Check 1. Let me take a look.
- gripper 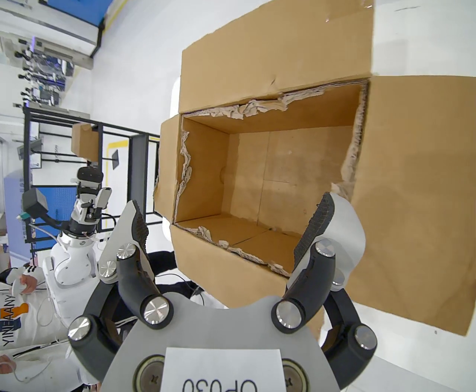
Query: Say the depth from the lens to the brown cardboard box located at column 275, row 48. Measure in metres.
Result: About 0.209m
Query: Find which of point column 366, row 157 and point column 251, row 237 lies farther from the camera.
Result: Point column 251, row 237
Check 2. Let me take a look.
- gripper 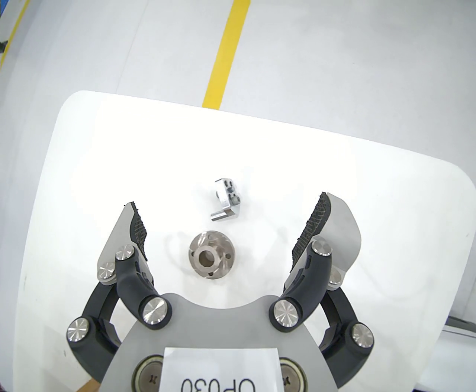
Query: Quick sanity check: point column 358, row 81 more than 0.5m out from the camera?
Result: Yes
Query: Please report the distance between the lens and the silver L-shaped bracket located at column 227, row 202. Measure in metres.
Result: About 0.190m
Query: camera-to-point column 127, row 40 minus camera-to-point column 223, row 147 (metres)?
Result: About 0.866m
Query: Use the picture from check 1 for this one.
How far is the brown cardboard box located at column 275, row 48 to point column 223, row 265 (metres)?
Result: About 0.321m
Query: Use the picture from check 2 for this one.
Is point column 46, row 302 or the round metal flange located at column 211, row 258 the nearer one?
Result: The round metal flange located at column 211, row 258
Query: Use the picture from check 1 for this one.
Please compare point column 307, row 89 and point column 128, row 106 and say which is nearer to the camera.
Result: Point column 307, row 89
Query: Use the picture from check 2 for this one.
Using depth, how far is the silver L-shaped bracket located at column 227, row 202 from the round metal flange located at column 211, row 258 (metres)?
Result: About 0.065m
